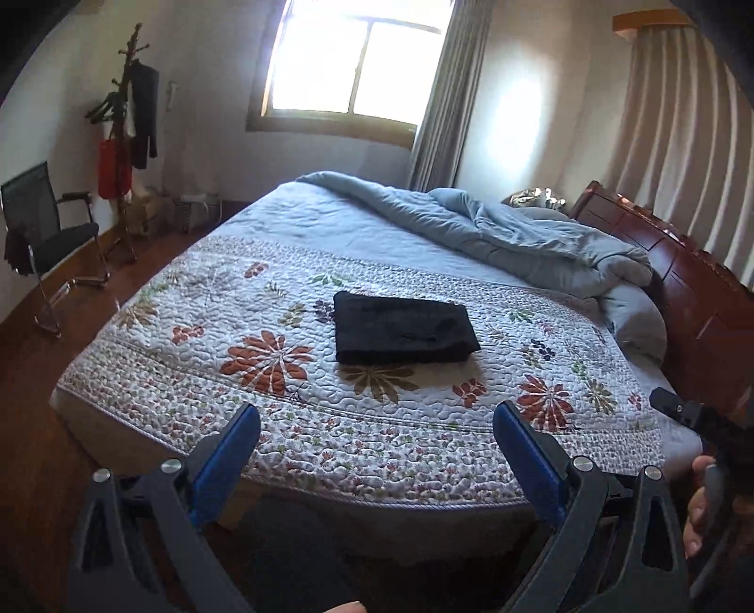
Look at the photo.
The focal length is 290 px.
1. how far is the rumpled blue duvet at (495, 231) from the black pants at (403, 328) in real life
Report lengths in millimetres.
About 831 millimetres.
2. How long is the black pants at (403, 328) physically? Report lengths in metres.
close to 0.313 metres
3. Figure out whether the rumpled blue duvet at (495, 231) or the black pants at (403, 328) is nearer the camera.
The black pants sits closer.
